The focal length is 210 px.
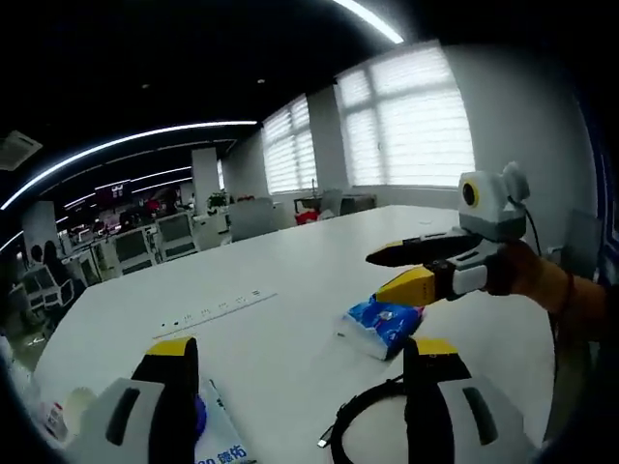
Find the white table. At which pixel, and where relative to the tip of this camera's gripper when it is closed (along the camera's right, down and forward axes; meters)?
(290, 256), offset (-0.045, -0.014, 0.566)

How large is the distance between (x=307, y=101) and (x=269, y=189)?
2.37 meters

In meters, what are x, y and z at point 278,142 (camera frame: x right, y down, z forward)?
(-0.577, -2.237, 4.023)

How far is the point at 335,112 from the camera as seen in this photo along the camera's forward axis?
2.53 m

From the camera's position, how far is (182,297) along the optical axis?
0.46 meters

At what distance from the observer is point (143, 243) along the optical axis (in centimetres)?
174.0

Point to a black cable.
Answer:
(360,418)

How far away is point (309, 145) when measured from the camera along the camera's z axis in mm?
3266

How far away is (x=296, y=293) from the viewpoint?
0.45m

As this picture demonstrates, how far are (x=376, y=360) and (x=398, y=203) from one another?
2269mm

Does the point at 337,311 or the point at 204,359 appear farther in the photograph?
the point at 337,311

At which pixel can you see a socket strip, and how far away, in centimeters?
(219, 312), 39.0 centimeters

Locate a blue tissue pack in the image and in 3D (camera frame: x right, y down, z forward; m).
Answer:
(380, 325), at (0.104, 0.108, 0.252)

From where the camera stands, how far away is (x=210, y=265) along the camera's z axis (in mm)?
689

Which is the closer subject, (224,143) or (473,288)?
(473,288)

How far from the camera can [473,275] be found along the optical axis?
0.12 meters

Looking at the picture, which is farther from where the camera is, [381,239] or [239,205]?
[239,205]

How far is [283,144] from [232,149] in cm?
305.4

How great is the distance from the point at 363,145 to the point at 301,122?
153.7 centimetres

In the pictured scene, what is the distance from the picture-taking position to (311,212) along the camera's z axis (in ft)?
8.44

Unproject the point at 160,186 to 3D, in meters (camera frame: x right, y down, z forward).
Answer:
(-4.333, -1.791, 4.840)
